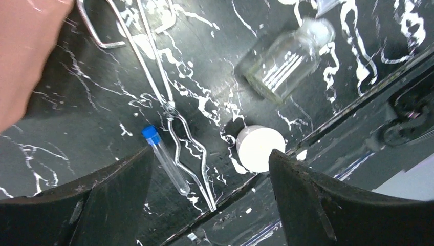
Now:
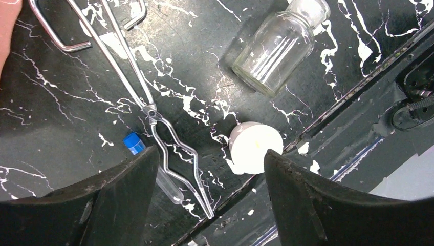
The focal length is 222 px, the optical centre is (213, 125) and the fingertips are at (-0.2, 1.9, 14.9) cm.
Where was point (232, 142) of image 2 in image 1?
[240, 142]
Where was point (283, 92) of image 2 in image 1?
[287, 102]
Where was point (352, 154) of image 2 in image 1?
[345, 165]
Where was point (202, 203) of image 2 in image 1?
[206, 197]
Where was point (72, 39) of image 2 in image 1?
[109, 37]
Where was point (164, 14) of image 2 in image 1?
[191, 24]
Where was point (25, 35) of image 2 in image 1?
[68, 30]
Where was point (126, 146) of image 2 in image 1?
[144, 137]
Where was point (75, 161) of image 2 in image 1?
[96, 146]
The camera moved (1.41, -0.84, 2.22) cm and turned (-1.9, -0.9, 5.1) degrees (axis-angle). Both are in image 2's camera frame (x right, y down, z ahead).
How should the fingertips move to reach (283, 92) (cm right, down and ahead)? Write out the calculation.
Match in image 1: (287, 102)
Lens distortion: small
Corrected for the turn = (287, 102) rotated by (1.9, 0.9, -5.1) degrees = (289, 88)
Shift in x = 289 - 283 = 6 px, too small to triangulate
Depth ~ 21.9 cm
Right of the camera = (x - centre x) * depth / focal length = (283 - 213) * 21.9 / 222 = 6.9 cm
Down from the camera = (y - centre y) * depth / focal length = (92 - 125) * 21.9 / 222 = -3.3 cm
From the fingertips = (right, down, depth) - fingertips = (6.9, -3.3, 21.9) - (-0.2, 1.9, 14.9) = (7.1, -5.2, 7.0) cm
Between the fingers? no
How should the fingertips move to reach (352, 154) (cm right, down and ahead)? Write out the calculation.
Match in image 1: (345, 165)
Lens distortion: small
Corrected for the turn = (345, 165) rotated by (1.9, 0.9, -5.1) degrees = (352, 146)
Shift in y = 146 - 154 = -8 px, too small to triangulate
Depth ~ 26.0 cm
Right of the camera ~ 16.6 cm
Down from the camera ~ 3.5 cm
From the fingertips = (right, down, depth) - fingertips = (16.6, 3.5, 26.0) - (-0.2, 1.9, 14.9) = (16.8, 1.6, 11.1) cm
Between the fingers? no
